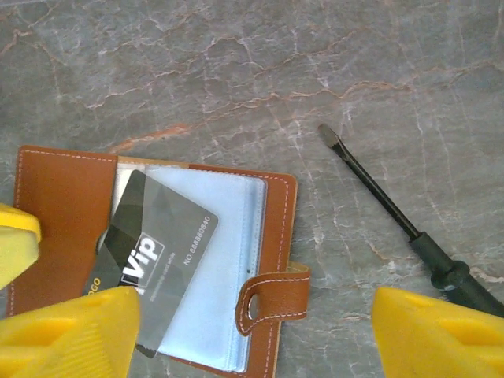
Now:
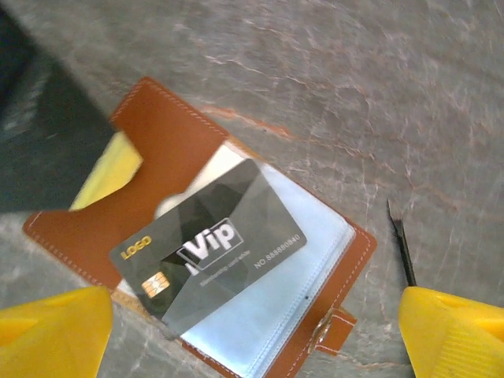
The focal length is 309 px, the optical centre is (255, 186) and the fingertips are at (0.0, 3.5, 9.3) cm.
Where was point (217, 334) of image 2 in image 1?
[186, 337]
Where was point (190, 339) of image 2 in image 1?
[169, 350]
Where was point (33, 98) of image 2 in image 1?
out of view
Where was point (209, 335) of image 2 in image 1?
[180, 341]
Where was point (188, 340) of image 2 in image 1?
[167, 352]
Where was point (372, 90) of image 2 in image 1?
[240, 28]
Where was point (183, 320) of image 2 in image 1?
[153, 336]
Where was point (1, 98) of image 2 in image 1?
out of view
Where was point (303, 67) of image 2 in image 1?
[165, 56]
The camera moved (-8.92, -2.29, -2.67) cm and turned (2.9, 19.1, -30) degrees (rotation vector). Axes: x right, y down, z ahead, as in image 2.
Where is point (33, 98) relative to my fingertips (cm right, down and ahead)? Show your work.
Match in image 1: out of view, so can't triangulate
Estimated depth ~ 9.3 cm
Right of the camera = (x - centre x) * depth / focal length = (33 - 255) * 9.3 / 309 = -6.7 cm
Down from the camera = (y - centre y) * depth / focal length = (98 - 186) * 9.3 / 309 = -2.6 cm
From the fingertips = (right, down, depth) - fingertips = (-6.7, -2.6, 9.3) - (0.0, 3.5, 9.3) = (-6.7, -6.1, 0.0) cm
Between the fingers? no
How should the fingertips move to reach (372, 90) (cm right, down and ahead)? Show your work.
Match in image 1: (240, 28)
Lens distortion: small
Corrected for the turn = (240, 28) rotated by (-2.9, -19.1, 30) degrees = (218, 30)
Parallax in x = 218 - 372 = -154 px
Pixels from centre = 218 - 255 = -37 px
Depth = (focal length * move right - pixels from centre * move ahead) / parallax = (309 * (-8.92) - (-37) * (-2.67)) / (-154) = (-2756.28 - 98.79) / (-154) = -2855.07 / (-154) = 18.5 cm
Right of the camera = (x - centre x) * depth / focal length = (372 - 255) * 18.5 / 309 = 7.0 cm
Down from the camera = (y - centre y) * depth / focal length = (90 - 186) * 18.5 / 309 = -5.7 cm
From the fingertips = (right, down, depth) - fingertips = (7.0, -5.7, 18.5) - (0.0, 3.5, 9.3) = (7.0, -9.2, 9.2) cm
Between the fingers? no
